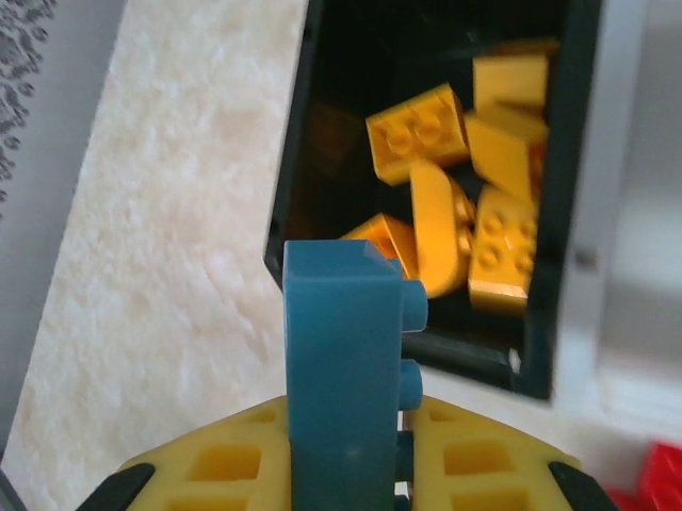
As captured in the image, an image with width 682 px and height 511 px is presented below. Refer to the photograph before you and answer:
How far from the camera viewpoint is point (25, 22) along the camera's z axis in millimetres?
430

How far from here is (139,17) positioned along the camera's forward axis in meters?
0.417

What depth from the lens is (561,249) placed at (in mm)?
127

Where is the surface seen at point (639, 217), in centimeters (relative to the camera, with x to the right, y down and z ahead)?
(12.9, -1.8, 17.9)

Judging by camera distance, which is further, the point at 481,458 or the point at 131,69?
the point at 131,69

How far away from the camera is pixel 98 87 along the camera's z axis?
0.499m

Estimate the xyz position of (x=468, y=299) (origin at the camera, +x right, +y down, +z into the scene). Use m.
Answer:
(0.065, 0.020, 0.214)

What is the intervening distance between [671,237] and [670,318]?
0.034 m

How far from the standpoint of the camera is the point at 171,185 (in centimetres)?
36.0

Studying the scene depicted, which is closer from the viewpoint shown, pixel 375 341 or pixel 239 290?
pixel 375 341

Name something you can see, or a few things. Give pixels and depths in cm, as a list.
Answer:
- red brick (661,473): 15.4 cm
- blue lego brick (343,341): 6.9 cm
- black container (293,160): 18.8 cm

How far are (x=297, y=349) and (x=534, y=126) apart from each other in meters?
0.157

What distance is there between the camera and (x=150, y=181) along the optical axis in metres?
0.377

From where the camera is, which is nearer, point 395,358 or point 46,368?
point 395,358

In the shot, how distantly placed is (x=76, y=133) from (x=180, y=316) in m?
0.314

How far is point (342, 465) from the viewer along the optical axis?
0.074 m

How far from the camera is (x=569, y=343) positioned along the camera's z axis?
0.133 metres

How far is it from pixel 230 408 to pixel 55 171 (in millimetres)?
383
